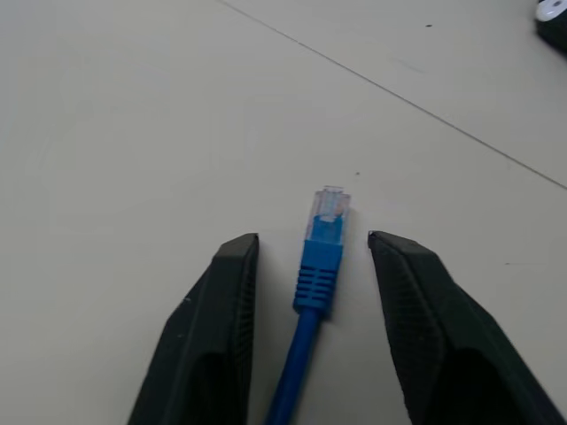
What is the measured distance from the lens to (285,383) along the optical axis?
0.262ft

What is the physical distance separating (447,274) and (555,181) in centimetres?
9.2

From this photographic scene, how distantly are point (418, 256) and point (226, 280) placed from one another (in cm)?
4.0

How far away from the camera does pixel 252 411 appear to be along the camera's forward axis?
0.08 m

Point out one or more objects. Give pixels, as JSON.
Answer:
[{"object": "blue Ethernet cable", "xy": [318, 258]}]

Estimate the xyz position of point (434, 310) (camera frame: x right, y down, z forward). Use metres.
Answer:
(0.028, 0.017, 0.062)

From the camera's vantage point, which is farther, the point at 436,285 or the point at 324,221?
the point at 324,221

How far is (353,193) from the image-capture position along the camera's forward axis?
0.11 metres

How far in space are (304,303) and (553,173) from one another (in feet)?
0.36

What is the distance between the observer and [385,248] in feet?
0.27

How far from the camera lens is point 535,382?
57mm

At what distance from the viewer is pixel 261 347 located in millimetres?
88

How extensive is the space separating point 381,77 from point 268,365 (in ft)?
0.43

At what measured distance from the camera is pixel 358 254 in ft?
0.34

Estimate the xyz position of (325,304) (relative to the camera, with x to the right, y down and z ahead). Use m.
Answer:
(0.012, 0.023, 0.087)

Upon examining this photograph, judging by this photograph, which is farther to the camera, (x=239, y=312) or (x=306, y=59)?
(x=306, y=59)

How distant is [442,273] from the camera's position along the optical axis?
7.0 cm

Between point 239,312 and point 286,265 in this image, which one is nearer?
point 239,312
